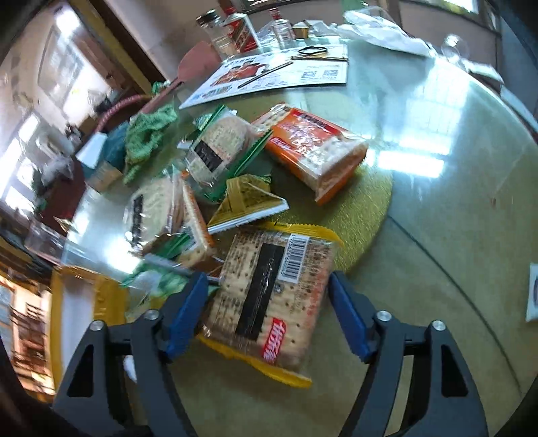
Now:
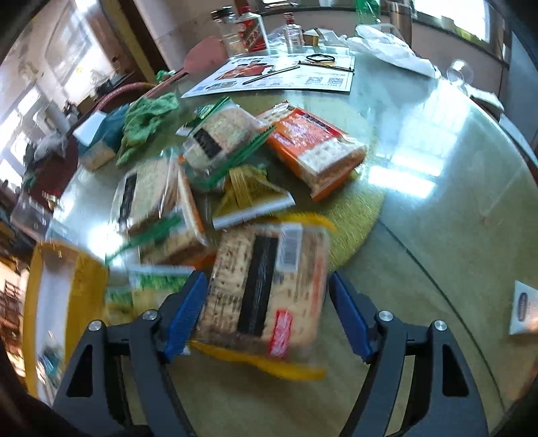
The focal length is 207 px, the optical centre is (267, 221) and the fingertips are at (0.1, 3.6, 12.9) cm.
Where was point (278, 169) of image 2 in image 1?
[279, 173]
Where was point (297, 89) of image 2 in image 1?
[292, 86]
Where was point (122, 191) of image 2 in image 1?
[131, 212]
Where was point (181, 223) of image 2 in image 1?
[190, 239]
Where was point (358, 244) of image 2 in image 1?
[366, 243]
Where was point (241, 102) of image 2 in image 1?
[238, 106]
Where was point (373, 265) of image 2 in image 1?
[383, 260]
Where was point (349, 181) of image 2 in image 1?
[354, 179]
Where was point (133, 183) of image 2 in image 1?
[141, 204]
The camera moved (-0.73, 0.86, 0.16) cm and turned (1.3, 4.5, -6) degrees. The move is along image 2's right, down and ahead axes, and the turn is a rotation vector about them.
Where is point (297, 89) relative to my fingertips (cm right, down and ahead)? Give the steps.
In image 1: (292, 86)
Lens distortion: too large to triangulate
Estimated depth ≈ 25.0 cm
Right of the camera ≈ 4.3 cm
Down from the camera ≈ -18.9 cm
From the fingertips = (right, down, depth) − fingertips = (4.3, -18.9, 25.0) − (0.1, 3.6, 12.9) = (4.2, -22.5, 12.1) cm
Between the fingers? no
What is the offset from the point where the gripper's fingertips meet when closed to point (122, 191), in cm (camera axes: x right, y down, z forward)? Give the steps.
In image 1: (131, 212)
Lens distortion: too large to triangulate
Estimated depth ≈ 15.5 cm
Right of the camera ≈ -13.3 cm
Down from the camera ≈ -2.8 cm
From the fingertips = (right, down, depth) − fingertips = (-13.3, -2.8, 15.5) − (0.1, 3.6, 12.9) = (-13.4, -6.4, 2.6) cm
Between the fingers? no
